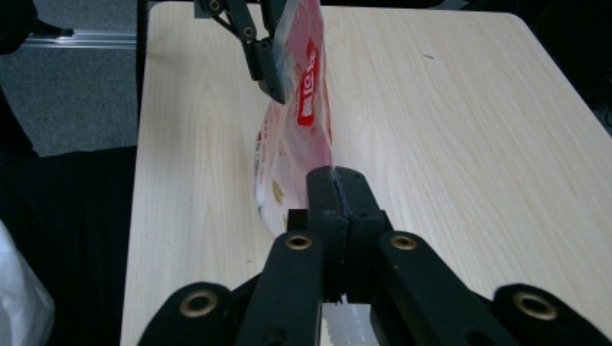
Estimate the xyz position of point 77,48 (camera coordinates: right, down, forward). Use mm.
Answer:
(-855, -474, 1168)

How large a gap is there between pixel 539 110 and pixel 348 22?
29.4 cm

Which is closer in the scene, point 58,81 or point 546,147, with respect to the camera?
point 546,147

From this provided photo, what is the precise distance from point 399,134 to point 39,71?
1.32 meters

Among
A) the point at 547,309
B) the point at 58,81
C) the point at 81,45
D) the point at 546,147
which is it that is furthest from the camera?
the point at 81,45

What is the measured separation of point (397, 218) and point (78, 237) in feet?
1.12

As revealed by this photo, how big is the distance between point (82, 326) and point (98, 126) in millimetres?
908

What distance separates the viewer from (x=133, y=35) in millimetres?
1218

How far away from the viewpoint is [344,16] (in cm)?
46.4

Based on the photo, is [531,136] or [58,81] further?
[58,81]

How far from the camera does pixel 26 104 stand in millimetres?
1036

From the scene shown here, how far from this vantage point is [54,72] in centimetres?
110.4

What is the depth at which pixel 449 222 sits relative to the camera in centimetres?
32.5

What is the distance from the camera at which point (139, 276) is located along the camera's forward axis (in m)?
0.26

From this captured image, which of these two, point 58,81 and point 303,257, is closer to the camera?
point 303,257

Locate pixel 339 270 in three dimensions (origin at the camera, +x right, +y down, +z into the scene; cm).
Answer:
(0.9, 2.6, 8.4)

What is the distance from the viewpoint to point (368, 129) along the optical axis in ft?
1.21

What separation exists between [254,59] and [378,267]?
0.16 m

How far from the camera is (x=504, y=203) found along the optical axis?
34.6 centimetres

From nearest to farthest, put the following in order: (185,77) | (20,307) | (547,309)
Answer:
(547,309), (20,307), (185,77)

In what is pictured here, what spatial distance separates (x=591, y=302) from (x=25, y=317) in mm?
517

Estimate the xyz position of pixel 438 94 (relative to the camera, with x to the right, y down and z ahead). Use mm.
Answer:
(177, -106, 414)

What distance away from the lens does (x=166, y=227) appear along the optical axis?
0.926 ft
